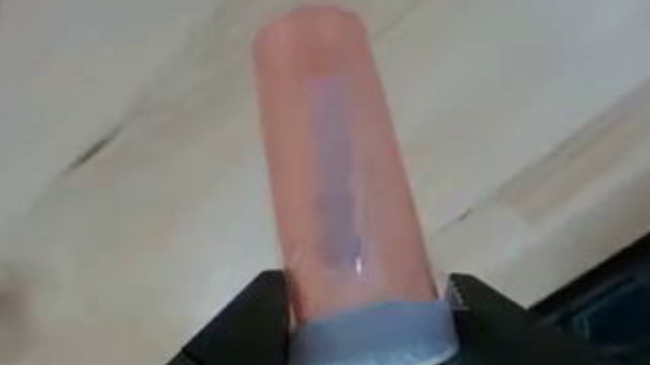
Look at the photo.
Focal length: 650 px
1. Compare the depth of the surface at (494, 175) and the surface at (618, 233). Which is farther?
surface at (618, 233)
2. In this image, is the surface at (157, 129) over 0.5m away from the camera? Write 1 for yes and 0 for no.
0
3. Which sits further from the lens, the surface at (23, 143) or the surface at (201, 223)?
surface at (201, 223)
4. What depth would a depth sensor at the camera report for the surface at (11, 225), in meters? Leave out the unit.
0.238
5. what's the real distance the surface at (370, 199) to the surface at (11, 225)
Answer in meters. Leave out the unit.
0.182
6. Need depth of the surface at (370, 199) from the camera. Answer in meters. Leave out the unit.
0.105
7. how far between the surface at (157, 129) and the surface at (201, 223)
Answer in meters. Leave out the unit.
0.049
